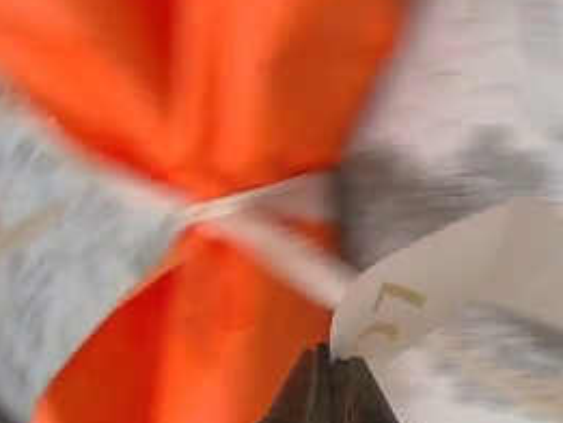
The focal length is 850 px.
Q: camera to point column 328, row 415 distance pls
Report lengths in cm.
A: 10.9
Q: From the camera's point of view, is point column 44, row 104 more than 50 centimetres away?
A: No.
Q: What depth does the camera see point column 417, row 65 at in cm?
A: 28.2
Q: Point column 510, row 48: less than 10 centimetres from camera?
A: No.
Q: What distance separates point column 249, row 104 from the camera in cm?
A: 27.8
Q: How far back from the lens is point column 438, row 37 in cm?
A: 27.3
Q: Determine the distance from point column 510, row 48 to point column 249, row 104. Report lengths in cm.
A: 8.4
